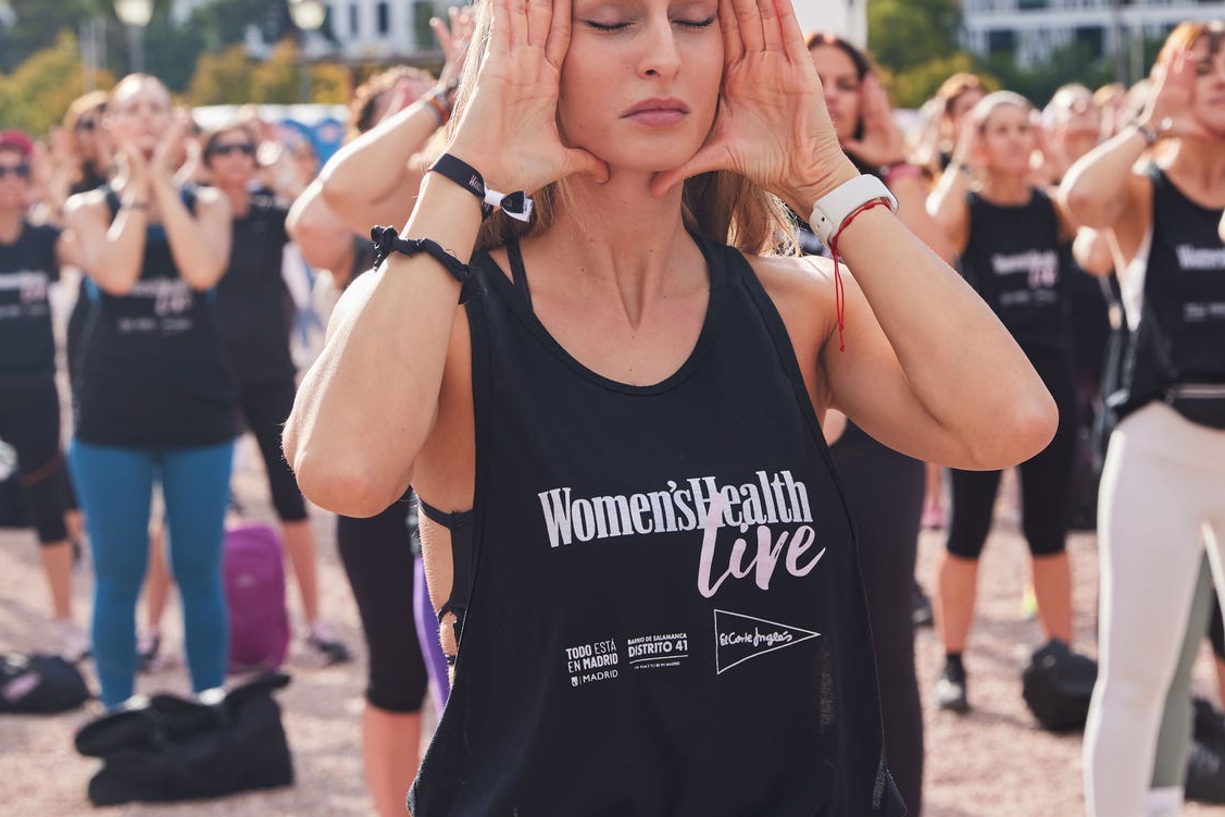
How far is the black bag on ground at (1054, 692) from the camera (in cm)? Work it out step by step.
Edge pixels: (1058, 640), (1058, 734)
Actual size ≈ 34.1 cm
Size in the image = 734 - 640 = 94 px
Focal length ≈ 2080 px
Distance = focal length * actual size / size in the image = 2080 * 34.1 / 94 = 754.6 cm
